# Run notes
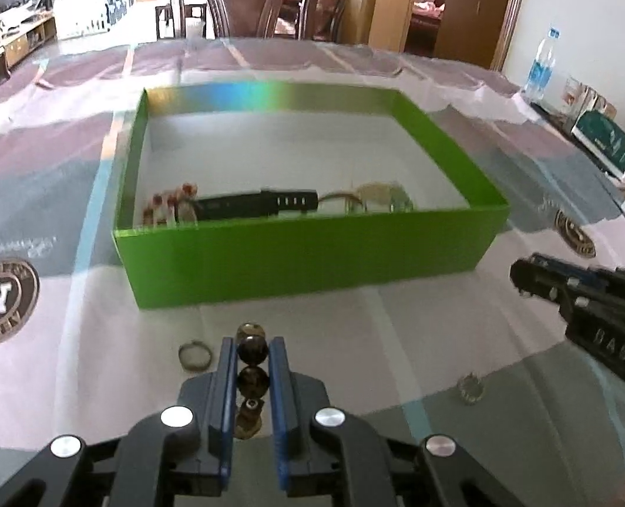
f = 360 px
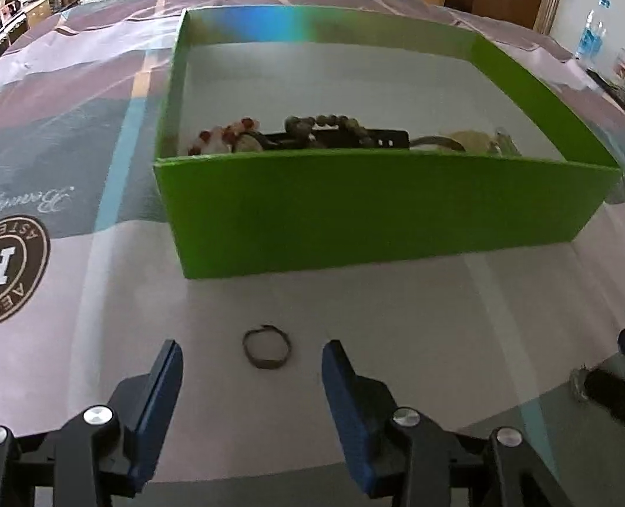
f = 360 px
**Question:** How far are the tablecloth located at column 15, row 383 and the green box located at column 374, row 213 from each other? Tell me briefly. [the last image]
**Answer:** My estimate is 18.4 centimetres.

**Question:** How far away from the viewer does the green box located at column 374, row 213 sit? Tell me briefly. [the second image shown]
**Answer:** About 15.3 centimetres from the camera.

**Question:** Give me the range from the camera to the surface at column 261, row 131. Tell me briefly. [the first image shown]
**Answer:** The depth is 36.6 centimetres.

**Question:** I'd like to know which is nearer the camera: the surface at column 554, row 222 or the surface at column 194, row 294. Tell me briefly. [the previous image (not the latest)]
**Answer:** The surface at column 194, row 294 is closer.

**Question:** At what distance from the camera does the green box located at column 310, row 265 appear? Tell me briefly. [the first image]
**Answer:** I'd say 22.9 centimetres.

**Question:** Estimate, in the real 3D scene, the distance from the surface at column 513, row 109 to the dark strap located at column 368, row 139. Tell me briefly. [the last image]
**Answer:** Best guess: 17.0 centimetres.

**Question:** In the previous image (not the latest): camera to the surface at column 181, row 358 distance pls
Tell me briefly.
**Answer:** Depth: 20.2 centimetres.

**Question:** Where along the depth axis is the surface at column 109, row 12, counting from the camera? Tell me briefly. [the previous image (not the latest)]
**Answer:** About 329.4 centimetres from the camera.

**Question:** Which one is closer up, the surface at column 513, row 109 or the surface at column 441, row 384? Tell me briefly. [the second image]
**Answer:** The surface at column 441, row 384.

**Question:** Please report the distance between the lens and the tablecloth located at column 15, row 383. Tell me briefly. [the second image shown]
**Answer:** Its depth is about 11.8 centimetres.

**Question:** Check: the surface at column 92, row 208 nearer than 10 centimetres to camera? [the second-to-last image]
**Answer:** no

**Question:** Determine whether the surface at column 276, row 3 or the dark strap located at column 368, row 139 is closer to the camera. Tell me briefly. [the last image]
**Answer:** The dark strap located at column 368, row 139.

